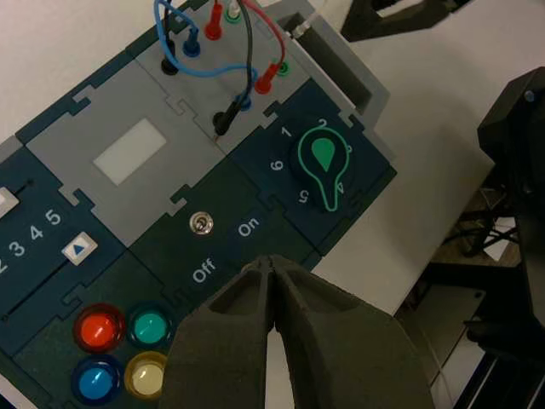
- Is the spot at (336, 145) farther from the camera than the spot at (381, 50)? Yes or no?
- no
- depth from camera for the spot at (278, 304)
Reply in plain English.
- Approximately 0.124 meters.
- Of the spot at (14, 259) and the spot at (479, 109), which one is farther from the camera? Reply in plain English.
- The spot at (479, 109) is farther.
